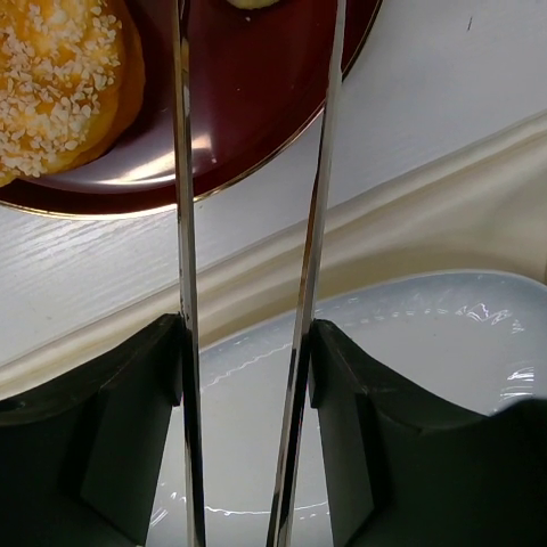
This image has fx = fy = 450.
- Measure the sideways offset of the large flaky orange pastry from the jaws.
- 0.081 m left
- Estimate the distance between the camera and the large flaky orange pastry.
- ~0.156 m
